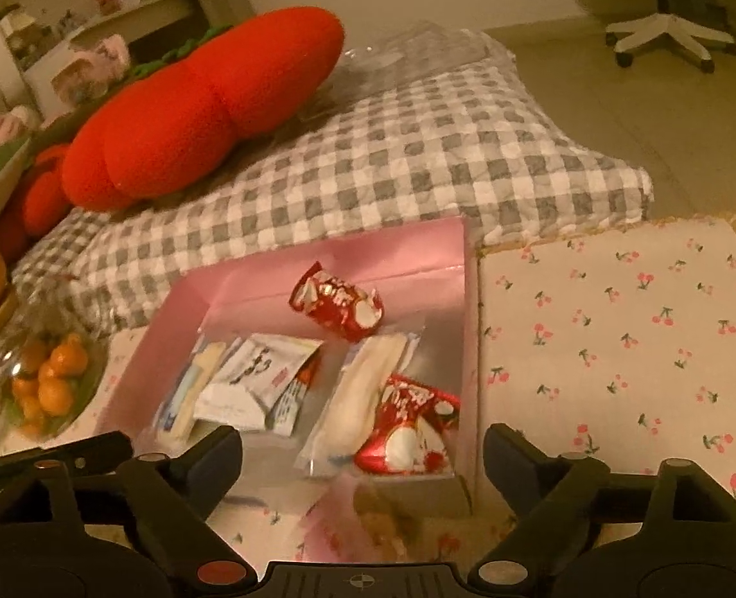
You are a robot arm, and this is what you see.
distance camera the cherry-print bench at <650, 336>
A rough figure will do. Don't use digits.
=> twenty-five centimetres
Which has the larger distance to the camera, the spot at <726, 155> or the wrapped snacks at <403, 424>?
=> the spot at <726, 155>
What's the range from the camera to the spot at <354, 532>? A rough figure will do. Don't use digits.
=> eighteen centimetres
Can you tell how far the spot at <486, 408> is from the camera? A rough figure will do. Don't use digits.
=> twenty-six centimetres
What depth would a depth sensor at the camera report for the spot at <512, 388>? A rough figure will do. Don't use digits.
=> twenty-six centimetres
